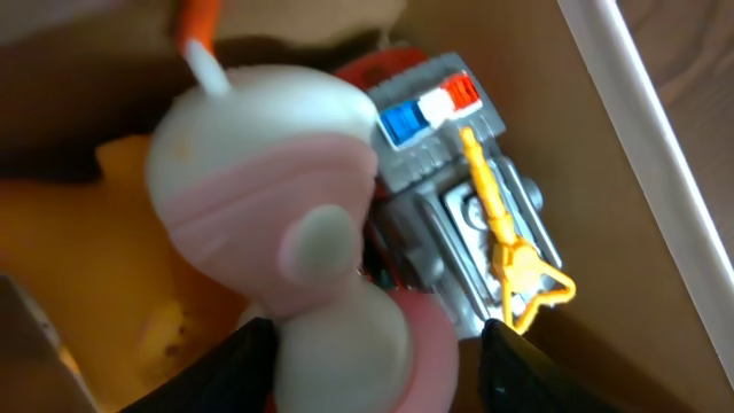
What's the range from the camera to the grey toy vehicle at 460,207? No need to be exact.

107 millimeters

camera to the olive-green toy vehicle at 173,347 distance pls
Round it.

no olive-green toy vehicle visible

